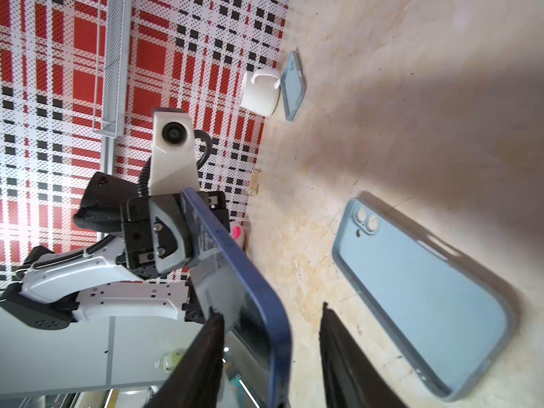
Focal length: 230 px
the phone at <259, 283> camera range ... 0.08 m
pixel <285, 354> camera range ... 0.07 m
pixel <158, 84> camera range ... 0.64 m
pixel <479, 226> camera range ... 0.14 m
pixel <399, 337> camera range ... 0.18 m
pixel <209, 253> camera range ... 0.12 m
